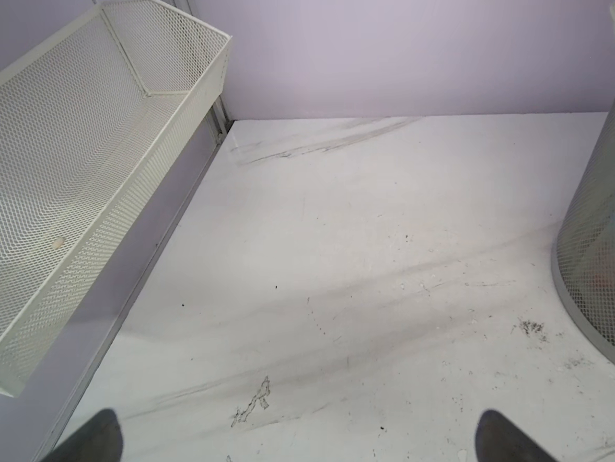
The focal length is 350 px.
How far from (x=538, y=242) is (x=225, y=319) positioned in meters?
0.333

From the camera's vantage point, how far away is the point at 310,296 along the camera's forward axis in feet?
1.220

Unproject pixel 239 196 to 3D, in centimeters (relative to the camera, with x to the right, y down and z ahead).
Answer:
(-9.5, -4.5, 49.0)

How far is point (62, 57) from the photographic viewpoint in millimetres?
324

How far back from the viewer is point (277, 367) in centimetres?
33.1

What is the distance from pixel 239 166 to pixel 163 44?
0.631ft

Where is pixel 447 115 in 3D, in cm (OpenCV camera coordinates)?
(20.5, -16.0, 52.3)

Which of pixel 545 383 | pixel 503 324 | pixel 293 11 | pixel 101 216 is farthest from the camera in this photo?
pixel 293 11

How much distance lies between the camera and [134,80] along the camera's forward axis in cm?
40.3

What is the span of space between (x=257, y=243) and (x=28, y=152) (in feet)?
0.766

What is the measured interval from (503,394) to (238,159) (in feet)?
1.415

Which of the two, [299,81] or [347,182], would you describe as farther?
[299,81]

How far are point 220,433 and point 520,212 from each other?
0.370 meters

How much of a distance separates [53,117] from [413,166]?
1.315ft

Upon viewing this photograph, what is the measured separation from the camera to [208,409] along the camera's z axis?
0.317m

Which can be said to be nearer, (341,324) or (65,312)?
(65,312)

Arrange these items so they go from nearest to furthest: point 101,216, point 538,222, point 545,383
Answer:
point 101,216 < point 545,383 < point 538,222

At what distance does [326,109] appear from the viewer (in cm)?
59.0

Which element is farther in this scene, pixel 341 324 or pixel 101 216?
pixel 341 324

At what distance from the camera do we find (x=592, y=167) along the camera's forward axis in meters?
0.268

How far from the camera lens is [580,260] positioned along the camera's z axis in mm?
290

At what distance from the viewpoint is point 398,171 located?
0.466 meters

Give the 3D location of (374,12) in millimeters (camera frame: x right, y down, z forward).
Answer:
(89, -272, 470)
